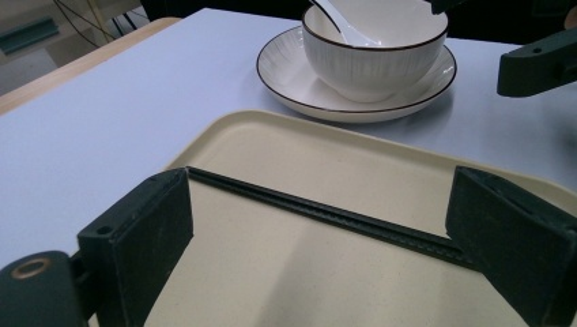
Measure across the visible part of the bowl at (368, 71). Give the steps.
True size ≈ 9.7 cm
Edges: (305, 51), (440, 51)
Size in the image = 440 − 305 = 135 px
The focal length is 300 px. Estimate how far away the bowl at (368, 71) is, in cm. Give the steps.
Distance = focal length × true size ÷ size in the image = 300 × 9.7 ÷ 135 = 21.6 cm
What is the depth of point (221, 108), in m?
0.280
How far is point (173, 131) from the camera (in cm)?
26.0
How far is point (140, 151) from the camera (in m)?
0.244
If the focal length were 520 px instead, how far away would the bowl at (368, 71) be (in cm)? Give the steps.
Distance = focal length × true size ÷ size in the image = 520 × 9.7 ÷ 135 = 37.4 cm
